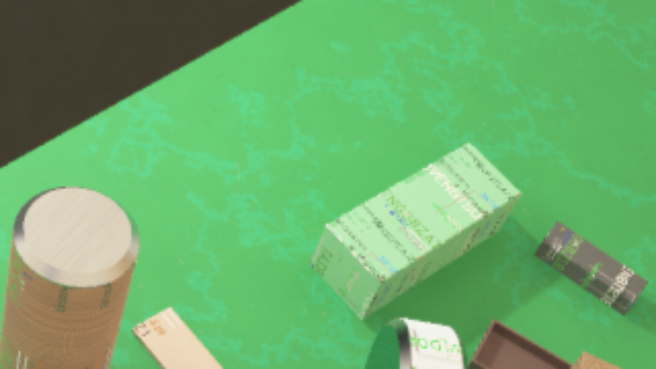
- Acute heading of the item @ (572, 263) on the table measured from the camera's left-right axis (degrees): 33
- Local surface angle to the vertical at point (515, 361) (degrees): 90
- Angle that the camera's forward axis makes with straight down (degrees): 43
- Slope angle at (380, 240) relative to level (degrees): 0
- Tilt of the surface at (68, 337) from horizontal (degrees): 90
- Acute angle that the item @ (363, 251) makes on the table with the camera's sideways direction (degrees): 43
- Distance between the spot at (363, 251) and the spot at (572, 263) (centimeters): 15
